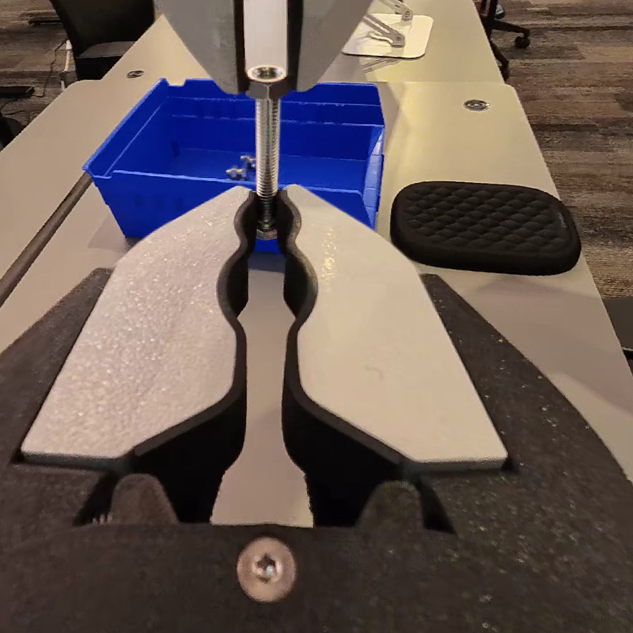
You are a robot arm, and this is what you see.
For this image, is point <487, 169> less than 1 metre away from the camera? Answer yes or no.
Yes.
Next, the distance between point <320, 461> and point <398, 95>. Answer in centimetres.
77.3 centimetres.
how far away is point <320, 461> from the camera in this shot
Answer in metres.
0.078 metres.
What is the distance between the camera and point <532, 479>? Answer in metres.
0.070 metres.
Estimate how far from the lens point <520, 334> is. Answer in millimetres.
463 millimetres.
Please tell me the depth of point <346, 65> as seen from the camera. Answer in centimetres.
87.6 centimetres.
